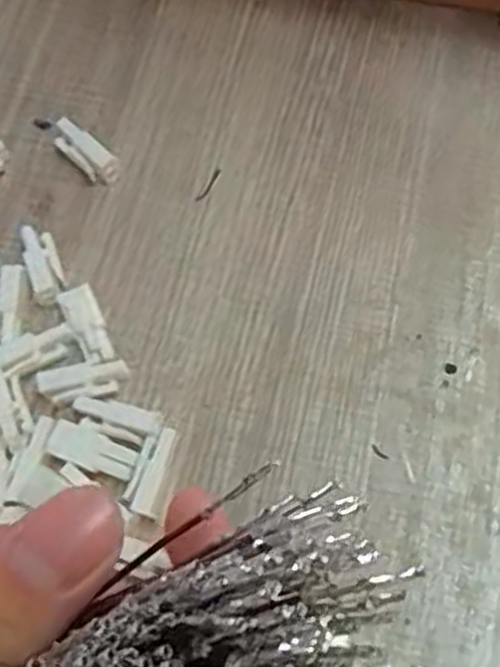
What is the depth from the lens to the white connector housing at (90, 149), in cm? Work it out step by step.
Edge pixels: (65, 115), (113, 182)
Physical size across the view: about 2.8 cm
Size in pixels = sqrt((113 - 65)^2 + (182 - 115)^2) = 82 px
Focal length: about 800 px
Depth = focal length * physical size / size in pixels = 800 * 2.8 / 82 = 27.3 cm
